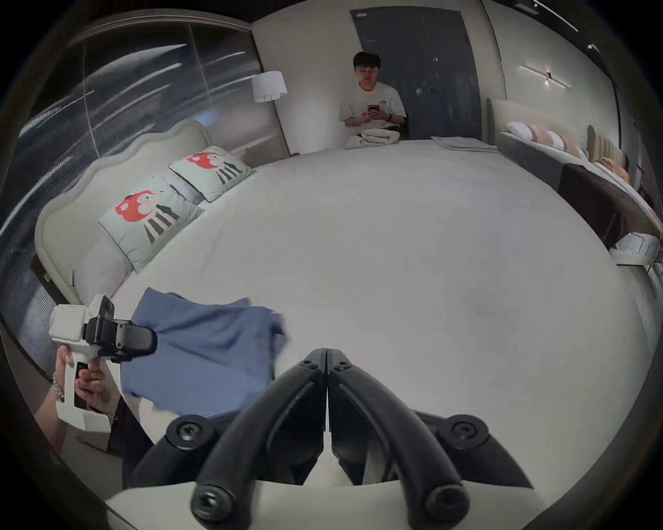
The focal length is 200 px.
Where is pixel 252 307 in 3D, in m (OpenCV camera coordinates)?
(-0.114, 0.060, 0.265)

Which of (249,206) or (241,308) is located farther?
(249,206)

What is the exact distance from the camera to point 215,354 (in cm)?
21.7

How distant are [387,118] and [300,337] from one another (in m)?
1.76

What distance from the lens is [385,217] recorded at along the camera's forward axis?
36.1 centimetres

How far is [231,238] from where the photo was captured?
460 mm

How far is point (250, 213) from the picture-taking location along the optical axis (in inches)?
22.00

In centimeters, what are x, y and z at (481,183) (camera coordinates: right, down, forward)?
(41.1, -22.8, 40.5)

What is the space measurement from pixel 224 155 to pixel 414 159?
1116 millimetres

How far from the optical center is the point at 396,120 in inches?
50.65

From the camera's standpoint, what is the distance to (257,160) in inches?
76.80

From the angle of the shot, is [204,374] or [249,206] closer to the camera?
[204,374]

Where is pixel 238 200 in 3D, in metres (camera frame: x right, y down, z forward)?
(-0.390, -0.275, 0.731)

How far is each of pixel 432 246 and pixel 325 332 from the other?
0.667ft

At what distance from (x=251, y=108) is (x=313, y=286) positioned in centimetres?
257.5

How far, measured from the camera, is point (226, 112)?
4.612 feet

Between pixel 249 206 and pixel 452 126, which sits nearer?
pixel 249 206

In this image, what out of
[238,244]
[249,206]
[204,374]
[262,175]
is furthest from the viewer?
[262,175]

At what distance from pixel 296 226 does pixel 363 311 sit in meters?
0.26

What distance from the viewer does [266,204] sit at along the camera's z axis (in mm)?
576

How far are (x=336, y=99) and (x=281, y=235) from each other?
8.430 ft

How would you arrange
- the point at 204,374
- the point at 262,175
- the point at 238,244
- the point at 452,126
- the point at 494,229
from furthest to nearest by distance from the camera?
the point at 452,126
the point at 262,175
the point at 238,244
the point at 494,229
the point at 204,374

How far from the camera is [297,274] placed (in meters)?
0.30
